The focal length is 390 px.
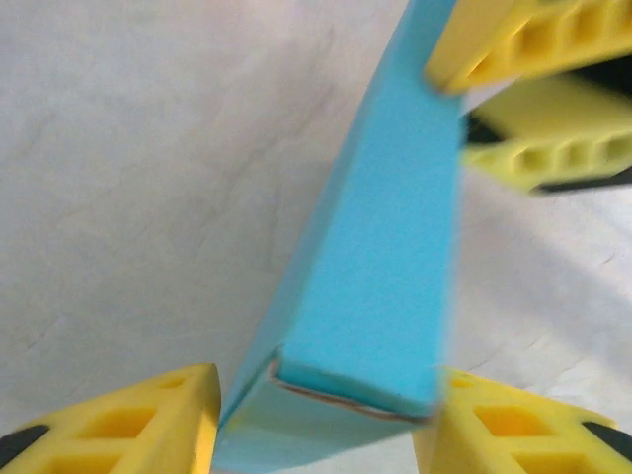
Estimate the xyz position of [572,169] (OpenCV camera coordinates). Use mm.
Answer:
(88, -23, 129)

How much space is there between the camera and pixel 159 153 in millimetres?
239

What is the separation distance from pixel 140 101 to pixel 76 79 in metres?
0.041

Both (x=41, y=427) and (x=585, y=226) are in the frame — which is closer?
(x=41, y=427)

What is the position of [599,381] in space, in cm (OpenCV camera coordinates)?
(19.5, 9.7, 25.9)

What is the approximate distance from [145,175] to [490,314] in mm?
236

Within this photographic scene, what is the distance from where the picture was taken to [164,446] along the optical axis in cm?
6.1

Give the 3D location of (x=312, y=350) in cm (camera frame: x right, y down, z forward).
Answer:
(0.0, 1.8, 6.3)

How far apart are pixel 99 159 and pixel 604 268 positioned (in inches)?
15.65

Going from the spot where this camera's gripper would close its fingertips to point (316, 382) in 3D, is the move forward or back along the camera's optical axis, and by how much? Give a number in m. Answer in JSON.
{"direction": "back", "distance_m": 0.030}

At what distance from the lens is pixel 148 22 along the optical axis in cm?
30.4

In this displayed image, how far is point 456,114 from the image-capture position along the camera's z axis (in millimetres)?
113

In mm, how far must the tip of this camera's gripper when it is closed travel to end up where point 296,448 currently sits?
22

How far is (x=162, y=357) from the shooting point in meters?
0.177

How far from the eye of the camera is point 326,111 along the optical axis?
0.317 meters

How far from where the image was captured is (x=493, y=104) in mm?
144

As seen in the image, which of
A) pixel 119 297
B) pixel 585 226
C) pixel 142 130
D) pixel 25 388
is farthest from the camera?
pixel 585 226

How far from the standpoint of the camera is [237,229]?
0.228 meters

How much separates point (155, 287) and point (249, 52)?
22.6 cm

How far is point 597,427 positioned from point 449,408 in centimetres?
2.3

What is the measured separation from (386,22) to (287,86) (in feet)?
0.688

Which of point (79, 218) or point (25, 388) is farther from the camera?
point (79, 218)

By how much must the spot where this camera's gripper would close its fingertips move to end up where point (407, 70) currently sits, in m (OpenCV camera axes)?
(0.030, -0.088, 0.030)

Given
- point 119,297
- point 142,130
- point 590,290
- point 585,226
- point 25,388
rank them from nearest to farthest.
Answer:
point 25,388 → point 119,297 → point 142,130 → point 590,290 → point 585,226

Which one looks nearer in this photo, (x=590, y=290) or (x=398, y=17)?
(x=590, y=290)

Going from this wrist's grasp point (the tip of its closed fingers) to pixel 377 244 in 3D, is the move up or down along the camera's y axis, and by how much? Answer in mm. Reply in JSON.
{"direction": "up", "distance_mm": 34}

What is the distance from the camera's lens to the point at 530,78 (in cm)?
14.8
